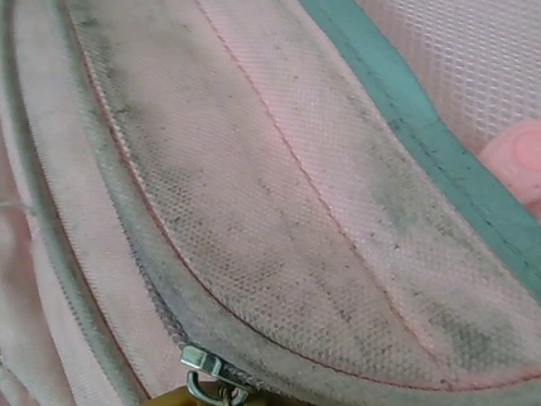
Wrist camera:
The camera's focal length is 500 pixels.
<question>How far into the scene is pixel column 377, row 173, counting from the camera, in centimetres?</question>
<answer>It's about 9.7 centimetres away.</answer>
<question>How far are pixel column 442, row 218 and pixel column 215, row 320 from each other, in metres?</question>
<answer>About 0.045 metres.</answer>
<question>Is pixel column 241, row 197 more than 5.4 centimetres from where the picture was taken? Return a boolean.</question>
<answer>True</answer>
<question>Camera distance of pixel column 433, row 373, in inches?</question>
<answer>Depth: 3.1 inches.</answer>
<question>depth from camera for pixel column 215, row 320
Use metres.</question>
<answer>Roughly 0.079 metres from the viewpoint.</answer>
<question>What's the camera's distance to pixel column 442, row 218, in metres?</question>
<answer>Maybe 0.092 metres.</answer>
